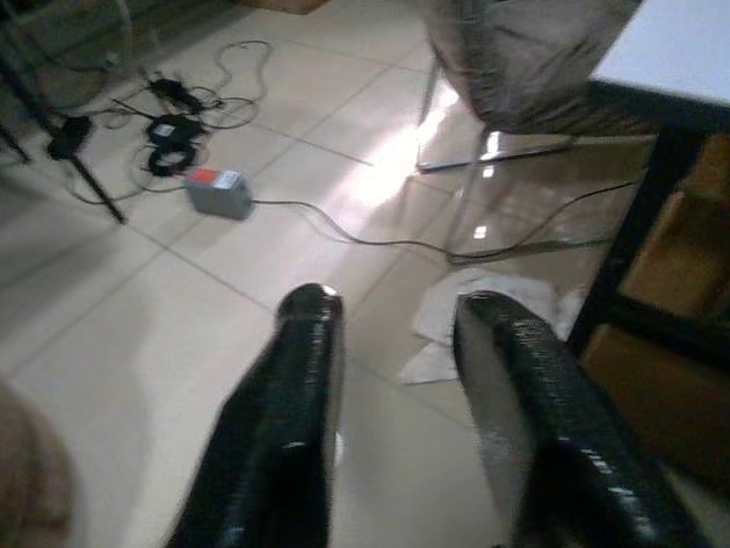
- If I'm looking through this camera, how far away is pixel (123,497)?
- approximately 83.8 centimetres
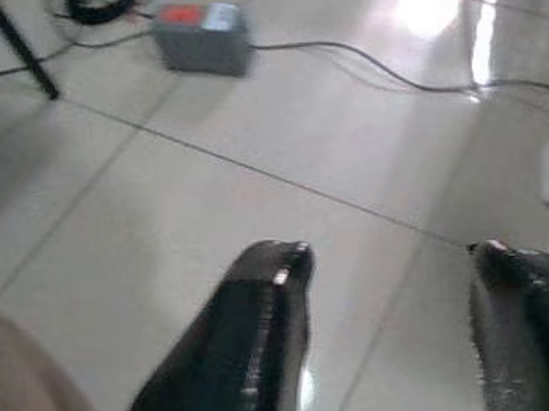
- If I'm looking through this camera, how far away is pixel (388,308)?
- approximately 87.5 centimetres
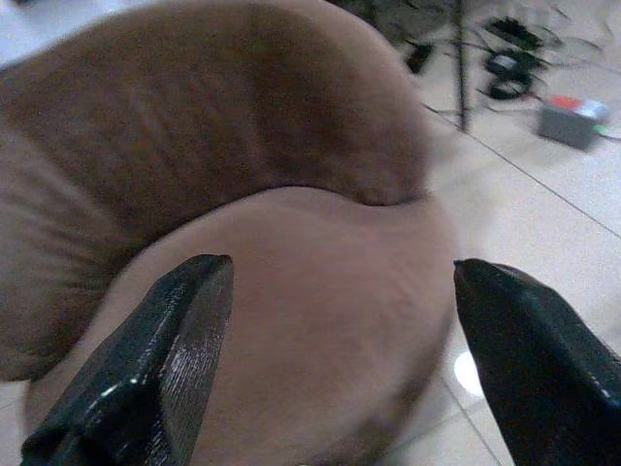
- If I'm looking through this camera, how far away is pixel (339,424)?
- approximately 50.0 centimetres
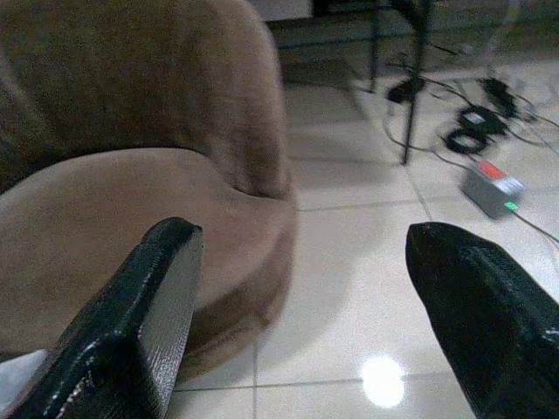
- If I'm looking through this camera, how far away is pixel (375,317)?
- approximately 87.7 centimetres
